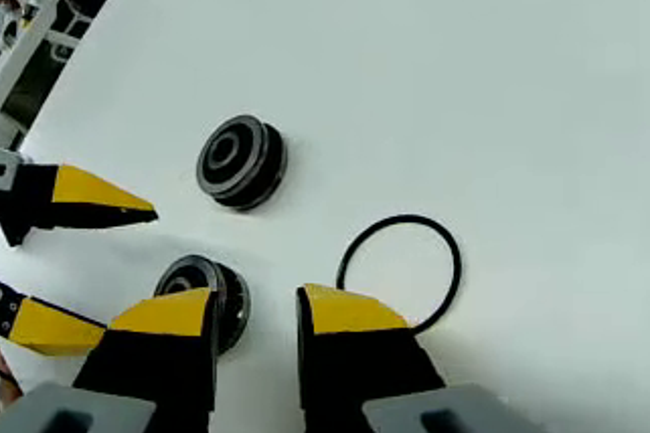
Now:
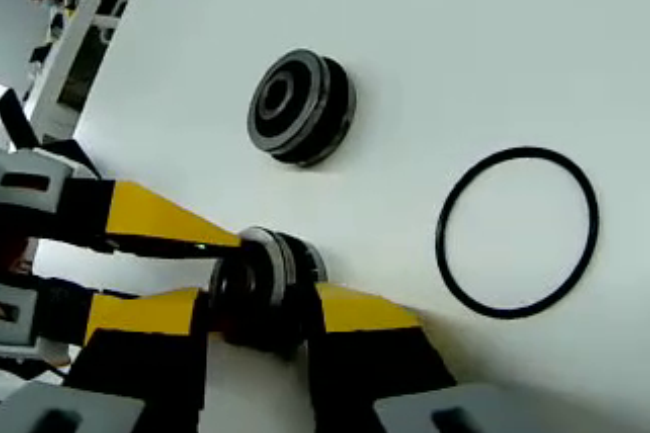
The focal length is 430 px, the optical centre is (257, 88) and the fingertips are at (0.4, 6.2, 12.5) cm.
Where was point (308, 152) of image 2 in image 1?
[244, 199]
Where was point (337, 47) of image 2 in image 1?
[277, 114]
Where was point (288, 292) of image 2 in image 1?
[219, 308]
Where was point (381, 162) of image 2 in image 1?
[302, 214]
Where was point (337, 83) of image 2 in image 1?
[274, 147]
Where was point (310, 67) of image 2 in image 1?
[254, 131]
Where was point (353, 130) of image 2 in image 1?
[283, 185]
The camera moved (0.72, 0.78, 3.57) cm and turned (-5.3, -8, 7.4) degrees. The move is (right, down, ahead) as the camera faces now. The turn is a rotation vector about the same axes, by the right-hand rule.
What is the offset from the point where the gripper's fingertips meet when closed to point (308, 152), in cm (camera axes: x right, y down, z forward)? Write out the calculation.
Same point in image 1: (244, 199)
Lens distortion: small
Without the rotation = (244, 199) rotated by (5.3, 8, -7.4) degrees = (316, 155)
Parallax in x = 316 − 308 = 8 px, too small to triangulate
Estimated depth ≈ 15.0 cm
Right of the camera = (x − centre x) × depth ÷ focal length = (308 − 257) × 15.0 ÷ 430 = 1.8 cm
Down from the camera = (y − centre y) × depth ÷ focal length = (152 − 88) × 15.0 ÷ 430 = 2.2 cm
Offset = (right, down, depth) − fingertips = (1.8, 2.2, 15.0) − (0.4, 6.2, 12.5) = (1.4, -4.0, 2.5) cm
Between the fingers? no
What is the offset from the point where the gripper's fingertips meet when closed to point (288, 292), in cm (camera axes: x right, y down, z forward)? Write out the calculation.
Same point in image 1: (219, 308)
Lens distortion: too large to triangulate
Estimated depth ≈ 11.7 cm
Right of the camera ≈ 0.9 cm
Down from the camera ≈ 6.1 cm
Offset = (right, down, depth) − fingertips = (0.9, 6.1, 11.7) − (0.4, 6.2, 12.5) = (0.5, -0.1, -0.8) cm
Between the fingers? yes
